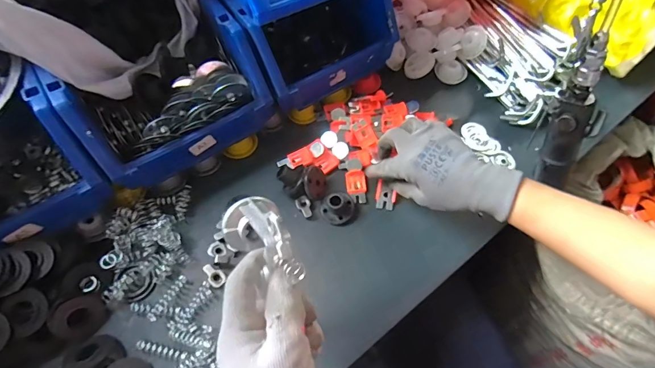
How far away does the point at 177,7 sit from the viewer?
0.458m

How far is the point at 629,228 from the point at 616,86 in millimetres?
333

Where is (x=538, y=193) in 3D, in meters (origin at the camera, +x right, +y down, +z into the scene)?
(0.213, 0.009, 0.363)

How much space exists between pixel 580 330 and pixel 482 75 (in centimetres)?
41.9

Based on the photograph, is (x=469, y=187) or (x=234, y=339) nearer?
(x=234, y=339)

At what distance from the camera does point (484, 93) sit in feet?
1.854

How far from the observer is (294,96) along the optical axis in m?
0.481

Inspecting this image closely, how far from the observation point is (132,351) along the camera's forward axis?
15.65 inches

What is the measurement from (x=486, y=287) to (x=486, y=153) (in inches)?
14.72

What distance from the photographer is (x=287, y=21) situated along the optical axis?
2.007 feet

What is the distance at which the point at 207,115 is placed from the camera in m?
0.451

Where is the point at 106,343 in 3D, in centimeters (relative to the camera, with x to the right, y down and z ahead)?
(-22.0, 16.1, 39.8)

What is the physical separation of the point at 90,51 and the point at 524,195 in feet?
1.484

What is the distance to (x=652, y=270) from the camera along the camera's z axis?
1.025 ft

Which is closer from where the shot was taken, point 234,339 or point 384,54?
point 234,339

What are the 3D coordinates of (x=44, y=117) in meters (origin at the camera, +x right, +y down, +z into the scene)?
(-0.257, -0.061, 0.369)

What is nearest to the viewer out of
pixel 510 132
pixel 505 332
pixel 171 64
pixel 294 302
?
pixel 294 302

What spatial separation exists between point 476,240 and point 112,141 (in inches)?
16.42

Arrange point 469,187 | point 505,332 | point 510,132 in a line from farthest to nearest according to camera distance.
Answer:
point 505,332 > point 510,132 > point 469,187

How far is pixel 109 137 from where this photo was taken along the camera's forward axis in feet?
1.416

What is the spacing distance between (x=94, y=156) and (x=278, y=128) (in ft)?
0.738

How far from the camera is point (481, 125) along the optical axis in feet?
1.750

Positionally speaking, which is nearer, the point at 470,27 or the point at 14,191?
the point at 14,191
